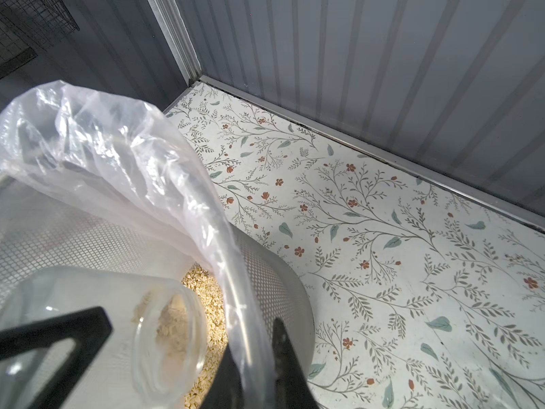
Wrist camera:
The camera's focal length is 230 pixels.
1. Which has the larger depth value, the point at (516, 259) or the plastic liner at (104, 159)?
The point at (516, 259) is the more distant one.
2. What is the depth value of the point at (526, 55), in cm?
About 26.5 centimetres.
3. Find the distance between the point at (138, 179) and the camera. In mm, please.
129 millimetres from the camera.
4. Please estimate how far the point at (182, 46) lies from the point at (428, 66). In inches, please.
Approximately 23.8 inches.
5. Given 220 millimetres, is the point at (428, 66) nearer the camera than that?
No.
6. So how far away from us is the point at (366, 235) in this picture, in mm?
It's about 409 millimetres away.
